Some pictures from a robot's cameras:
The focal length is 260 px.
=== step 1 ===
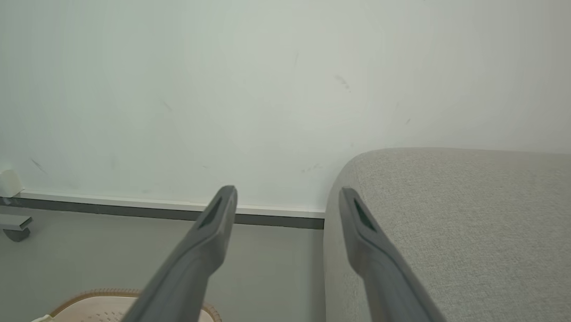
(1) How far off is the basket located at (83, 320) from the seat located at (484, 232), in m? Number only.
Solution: 0.627
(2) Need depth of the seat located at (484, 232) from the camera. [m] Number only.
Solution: 0.265
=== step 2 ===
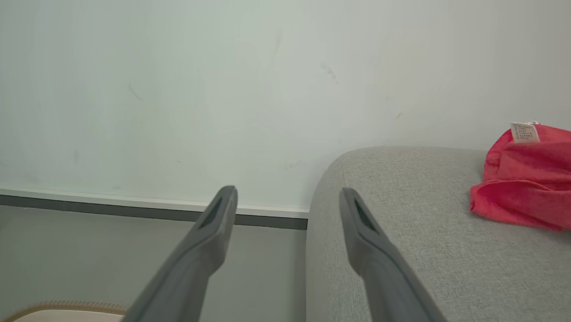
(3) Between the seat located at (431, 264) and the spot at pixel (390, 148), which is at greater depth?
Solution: spot at pixel (390, 148)
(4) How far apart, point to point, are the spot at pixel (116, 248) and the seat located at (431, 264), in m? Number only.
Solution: 0.738
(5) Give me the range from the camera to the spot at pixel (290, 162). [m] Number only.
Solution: 0.642
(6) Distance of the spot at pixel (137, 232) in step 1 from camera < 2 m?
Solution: Yes.
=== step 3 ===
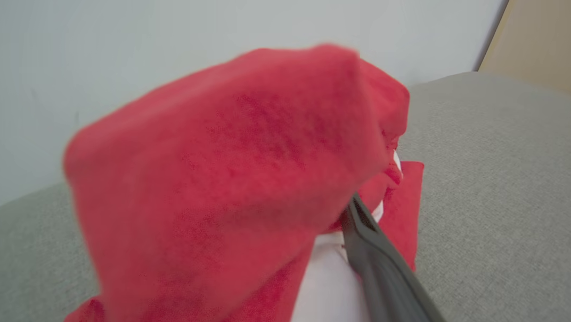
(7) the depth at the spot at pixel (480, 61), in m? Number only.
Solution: 0.831
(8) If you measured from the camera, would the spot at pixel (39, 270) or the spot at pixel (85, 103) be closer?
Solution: spot at pixel (39, 270)
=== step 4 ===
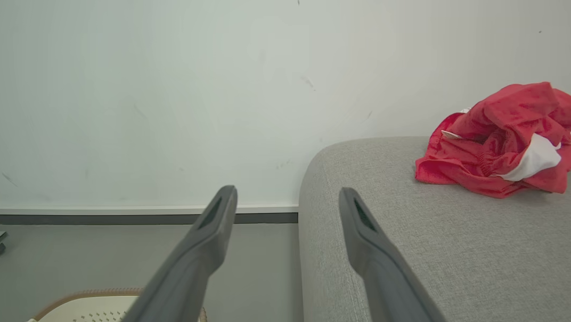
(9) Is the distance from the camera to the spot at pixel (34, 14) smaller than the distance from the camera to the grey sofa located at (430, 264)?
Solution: No.
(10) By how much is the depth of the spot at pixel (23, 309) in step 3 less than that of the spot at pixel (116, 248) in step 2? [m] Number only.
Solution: 0.529
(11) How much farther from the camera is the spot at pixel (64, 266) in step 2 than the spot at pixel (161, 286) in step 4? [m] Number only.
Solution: 0.547
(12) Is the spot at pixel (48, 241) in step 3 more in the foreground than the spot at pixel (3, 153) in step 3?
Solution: Yes.
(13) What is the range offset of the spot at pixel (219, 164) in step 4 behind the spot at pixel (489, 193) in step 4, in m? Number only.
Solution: 0.433
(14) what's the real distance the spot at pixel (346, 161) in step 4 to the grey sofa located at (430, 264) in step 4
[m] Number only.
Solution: 0.236
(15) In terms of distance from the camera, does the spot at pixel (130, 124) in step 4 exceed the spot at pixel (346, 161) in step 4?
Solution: Yes.
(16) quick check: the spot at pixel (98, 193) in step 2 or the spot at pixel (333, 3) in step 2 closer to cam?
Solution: spot at pixel (333, 3) in step 2
